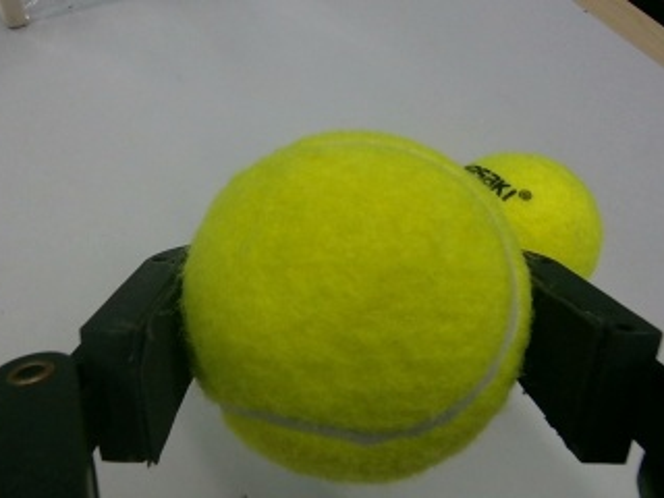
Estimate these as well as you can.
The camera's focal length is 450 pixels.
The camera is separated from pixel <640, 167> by 27.2 centimeters.
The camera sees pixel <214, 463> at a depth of 15.6 centimeters.
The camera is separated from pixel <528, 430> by 18.4 centimeters.
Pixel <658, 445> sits 6.7 centimeters from the camera.
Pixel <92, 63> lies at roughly 23.2 centimeters from the camera.
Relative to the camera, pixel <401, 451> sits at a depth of 7.1 centimeters.
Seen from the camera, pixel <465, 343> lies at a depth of 7.0 centimeters.
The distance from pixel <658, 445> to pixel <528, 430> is 12.9 centimeters.
